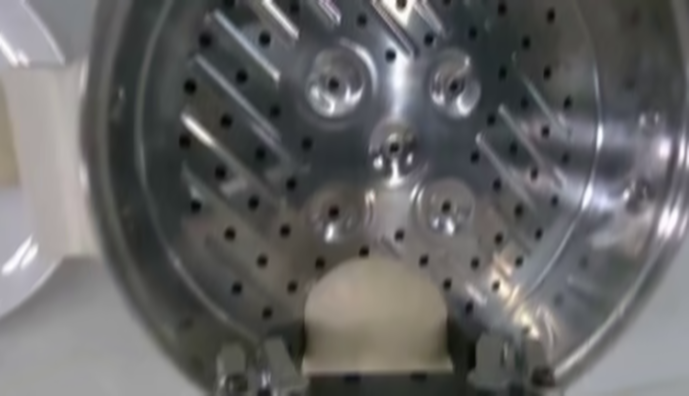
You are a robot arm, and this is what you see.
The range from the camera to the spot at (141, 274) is twenty-one centimetres.
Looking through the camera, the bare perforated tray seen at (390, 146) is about twenty-eight centimetres away.
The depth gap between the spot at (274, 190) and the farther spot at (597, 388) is twenty-seven centimetres.
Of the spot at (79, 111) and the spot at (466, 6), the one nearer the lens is the spot at (79, 111).
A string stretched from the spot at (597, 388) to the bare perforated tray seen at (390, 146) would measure forty-seven centimetres.
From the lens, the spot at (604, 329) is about twenty-five centimetres away.
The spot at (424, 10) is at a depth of twenty-seven centimetres.
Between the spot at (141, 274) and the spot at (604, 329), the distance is twenty-four centimetres.
